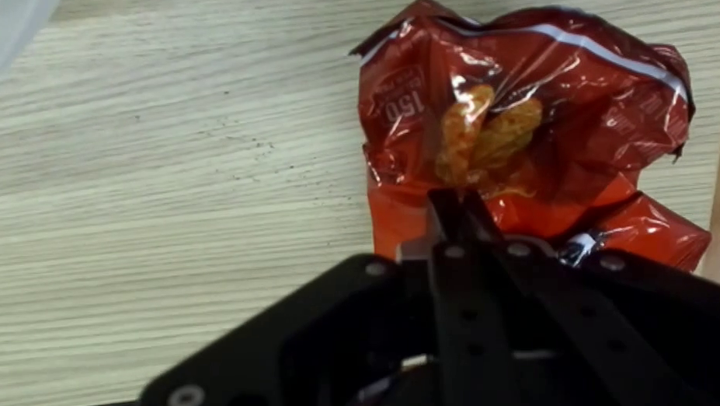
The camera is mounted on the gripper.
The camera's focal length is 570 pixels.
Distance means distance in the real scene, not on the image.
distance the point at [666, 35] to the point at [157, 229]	25.3cm
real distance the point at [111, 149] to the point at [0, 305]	11.8cm
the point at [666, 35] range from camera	24.7cm
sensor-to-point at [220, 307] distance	30.9cm
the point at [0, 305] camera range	30.5cm
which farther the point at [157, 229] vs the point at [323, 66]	the point at [157, 229]
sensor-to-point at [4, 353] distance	32.1cm
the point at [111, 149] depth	26.3cm
